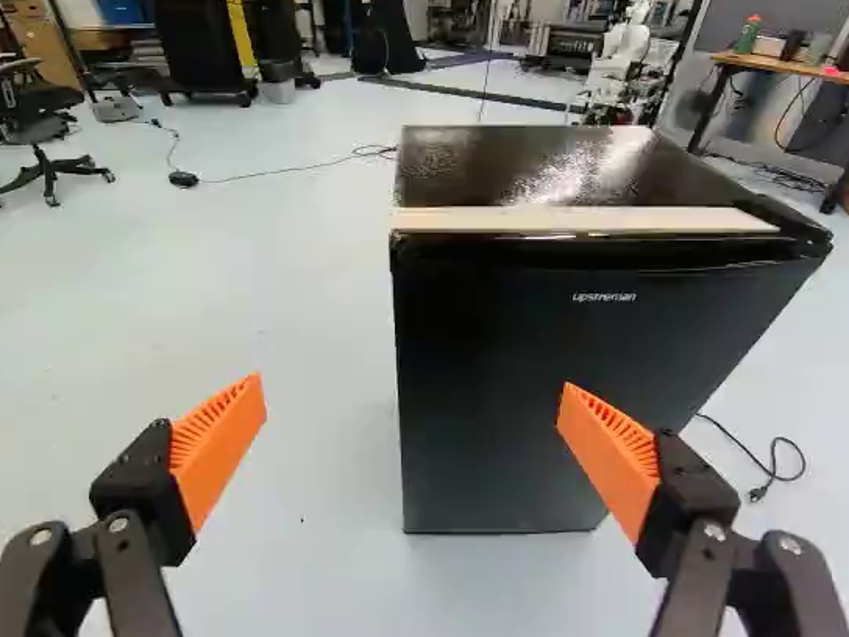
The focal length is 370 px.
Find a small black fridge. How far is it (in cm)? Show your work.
Position in the image: (526, 338)
Endpoints: (394, 329), (768, 329)
Size in the image = 768 - 394 = 374 px
Real size ≈ 45.3 cm
Depth = focal length × real size / size in the image = 370 × 45.3 / 374 = 44.8 cm
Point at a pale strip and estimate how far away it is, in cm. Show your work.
Position in the image: (582, 220)
Endpoints: (390, 220), (759, 220)
Size in the image = 759 - 390 = 369 px
Real size ≈ 41.4 cm
Depth = focal length × real size / size in the image = 370 × 41.4 / 369 = 41.5 cm
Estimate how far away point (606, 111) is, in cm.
260.2
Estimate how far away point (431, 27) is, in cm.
729.3
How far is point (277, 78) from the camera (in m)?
3.683
